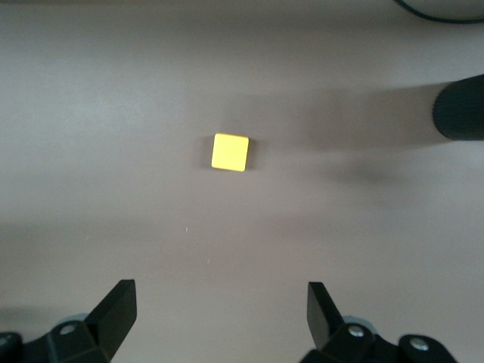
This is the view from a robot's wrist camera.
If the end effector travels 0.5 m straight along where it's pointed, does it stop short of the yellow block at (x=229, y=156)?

nope

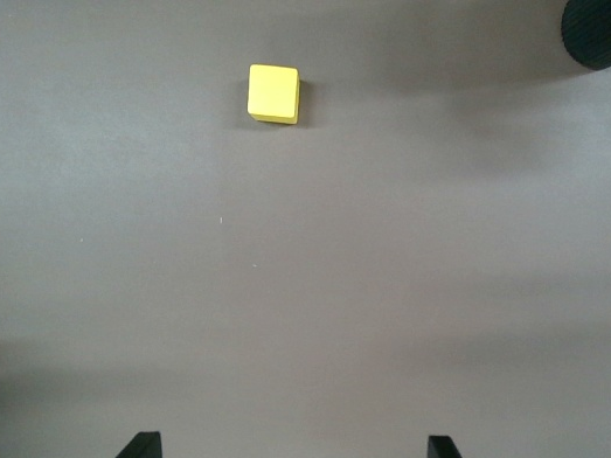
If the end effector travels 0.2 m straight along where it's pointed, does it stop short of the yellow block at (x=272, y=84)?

yep

